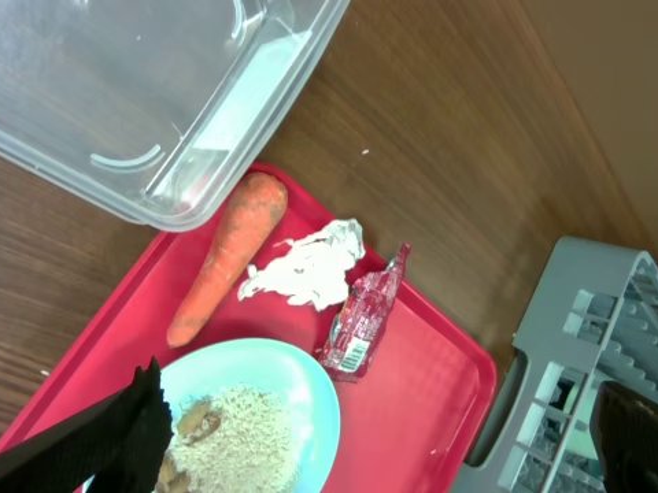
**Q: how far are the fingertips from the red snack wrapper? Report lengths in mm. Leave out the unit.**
282

